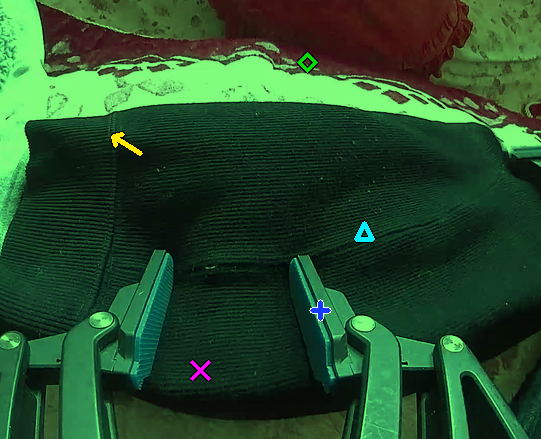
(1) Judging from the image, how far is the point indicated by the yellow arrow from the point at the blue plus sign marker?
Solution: Around 11.3 cm, point to point.
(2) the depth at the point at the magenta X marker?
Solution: Around 9.4 cm.
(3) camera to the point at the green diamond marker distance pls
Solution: Close to 30.9 cm.
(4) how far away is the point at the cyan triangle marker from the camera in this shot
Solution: About 13.4 cm from the camera.
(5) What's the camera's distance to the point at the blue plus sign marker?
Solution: 9.0 cm.
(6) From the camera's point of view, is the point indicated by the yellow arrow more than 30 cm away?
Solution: No.
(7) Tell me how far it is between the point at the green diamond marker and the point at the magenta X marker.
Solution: approx 31.2 cm
